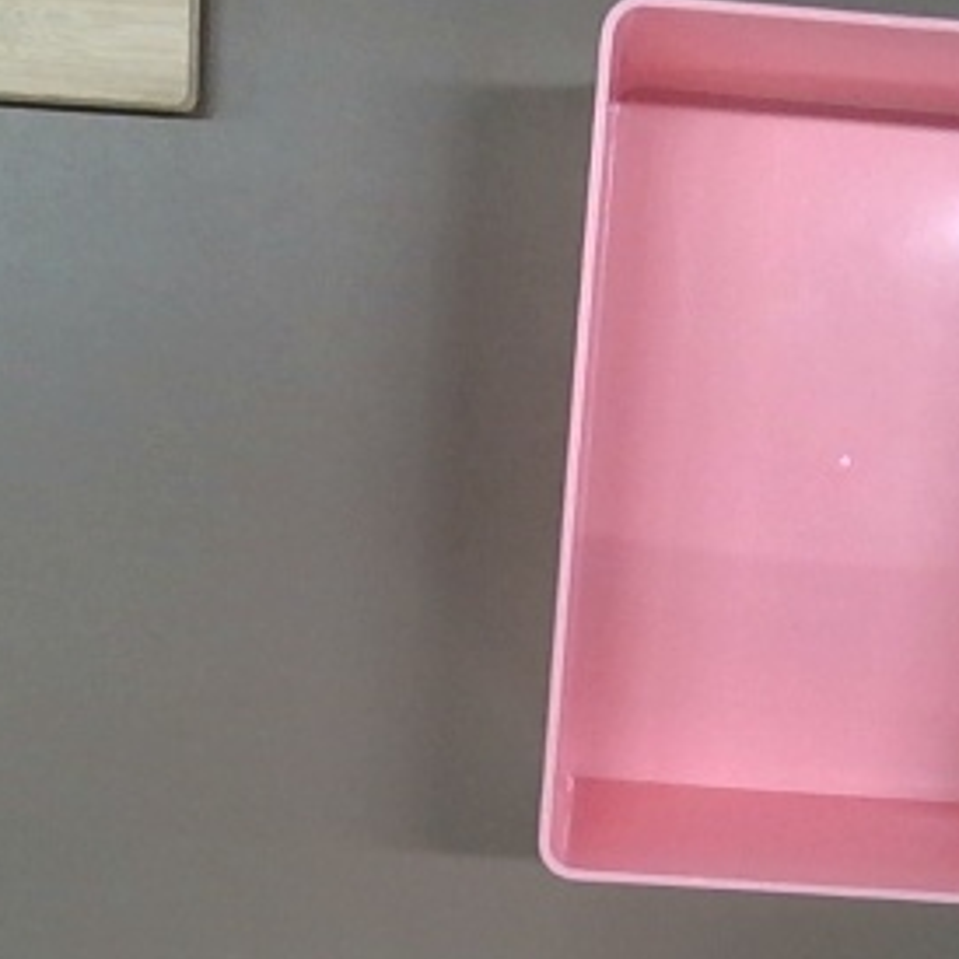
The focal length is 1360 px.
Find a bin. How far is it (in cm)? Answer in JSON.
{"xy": [904, 456], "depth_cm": 58.3}
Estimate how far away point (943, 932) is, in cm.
62.6
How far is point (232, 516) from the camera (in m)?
0.586
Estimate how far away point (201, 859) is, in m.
0.620
